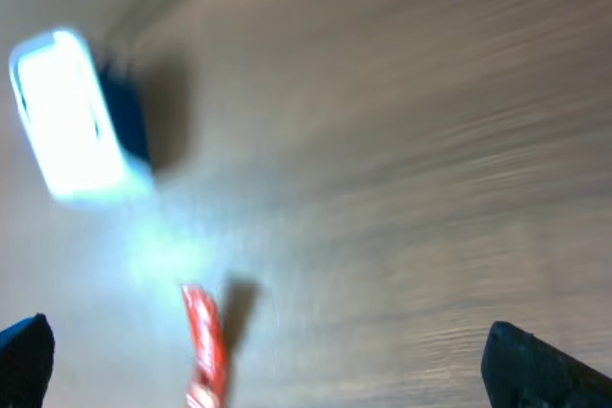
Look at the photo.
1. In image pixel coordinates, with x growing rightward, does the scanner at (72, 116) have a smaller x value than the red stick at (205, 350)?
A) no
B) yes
B
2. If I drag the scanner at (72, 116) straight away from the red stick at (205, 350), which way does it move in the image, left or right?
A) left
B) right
A
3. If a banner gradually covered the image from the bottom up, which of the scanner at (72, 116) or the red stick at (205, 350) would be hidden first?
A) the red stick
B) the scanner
A
